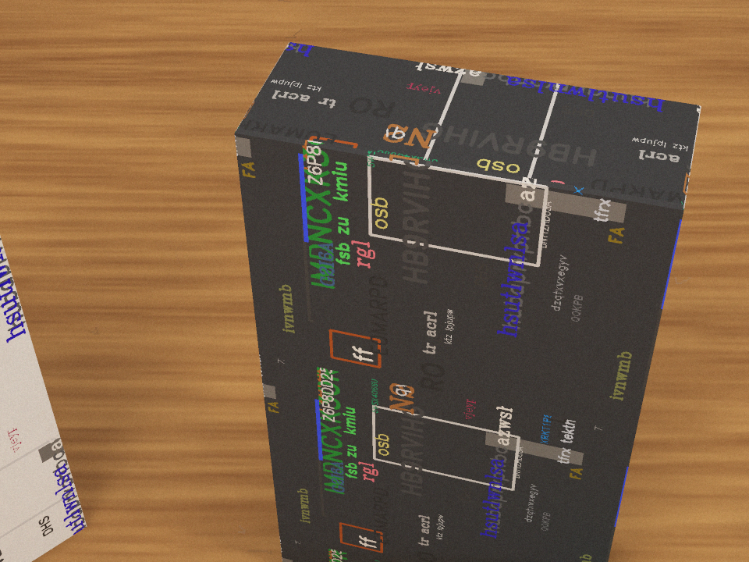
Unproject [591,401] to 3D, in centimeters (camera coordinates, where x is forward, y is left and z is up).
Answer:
(28.4, -5.0, -2.8)

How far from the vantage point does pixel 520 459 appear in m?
0.30

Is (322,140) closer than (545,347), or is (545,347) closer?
(322,140)

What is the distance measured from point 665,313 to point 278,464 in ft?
0.57

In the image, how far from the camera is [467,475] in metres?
0.32

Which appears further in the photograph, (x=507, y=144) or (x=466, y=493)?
(x=466, y=493)

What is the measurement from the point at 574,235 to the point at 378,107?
0.163ft

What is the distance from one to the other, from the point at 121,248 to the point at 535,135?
0.26 m

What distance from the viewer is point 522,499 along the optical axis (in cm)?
31.6

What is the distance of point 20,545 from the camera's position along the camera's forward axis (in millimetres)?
366

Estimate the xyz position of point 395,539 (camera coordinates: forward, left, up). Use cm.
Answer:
(34.5, -0.6, -7.2)

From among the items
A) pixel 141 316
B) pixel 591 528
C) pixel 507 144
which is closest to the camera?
pixel 507 144

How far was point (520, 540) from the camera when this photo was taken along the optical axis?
329 millimetres

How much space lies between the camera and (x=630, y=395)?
27.9 cm

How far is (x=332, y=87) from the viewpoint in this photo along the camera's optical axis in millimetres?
269

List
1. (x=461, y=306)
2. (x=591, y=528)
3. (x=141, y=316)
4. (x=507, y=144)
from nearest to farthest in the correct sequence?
(x=507, y=144)
(x=461, y=306)
(x=591, y=528)
(x=141, y=316)

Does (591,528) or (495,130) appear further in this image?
(591,528)

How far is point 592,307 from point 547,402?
34mm

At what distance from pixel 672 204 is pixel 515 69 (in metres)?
0.33

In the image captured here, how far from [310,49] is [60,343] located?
0.20 m

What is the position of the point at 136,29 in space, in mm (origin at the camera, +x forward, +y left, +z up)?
(583, 112, 119)

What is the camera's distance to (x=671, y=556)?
0.37 m

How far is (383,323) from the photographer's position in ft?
0.94
